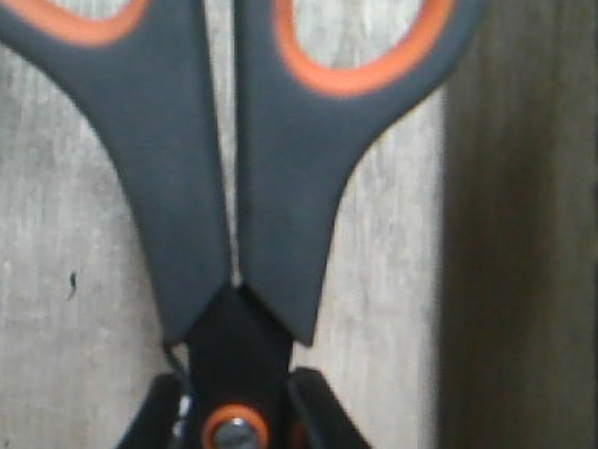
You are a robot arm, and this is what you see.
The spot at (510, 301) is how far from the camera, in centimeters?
17.6 cm
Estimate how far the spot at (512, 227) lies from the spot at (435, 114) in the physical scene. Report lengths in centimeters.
3.4 cm
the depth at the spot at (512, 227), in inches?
7.0 in
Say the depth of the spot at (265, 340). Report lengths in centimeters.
10.4 cm
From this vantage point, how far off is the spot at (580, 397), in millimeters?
154 mm
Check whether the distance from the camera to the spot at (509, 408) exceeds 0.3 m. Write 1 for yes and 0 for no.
0
